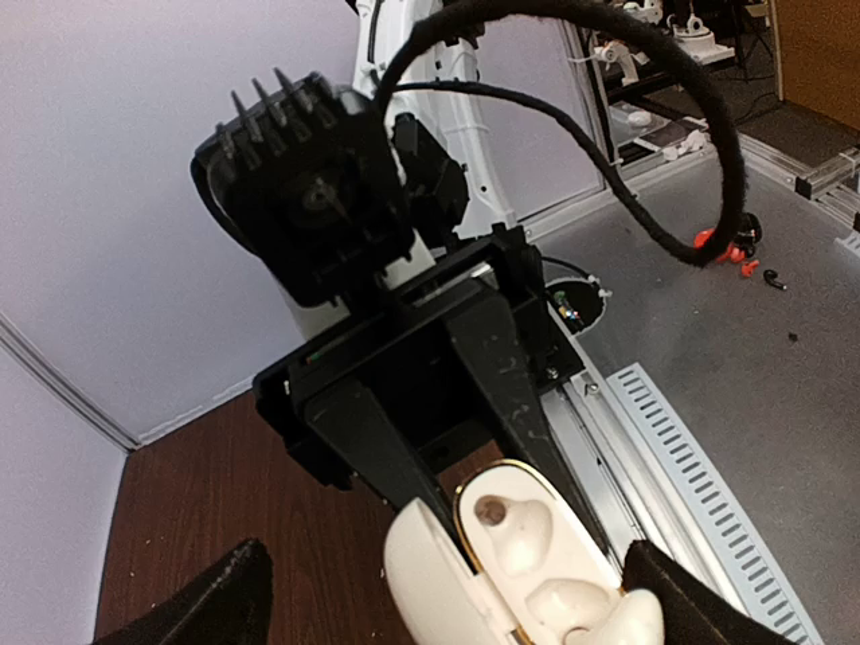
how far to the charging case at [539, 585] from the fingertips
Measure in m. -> 0.023 metres.
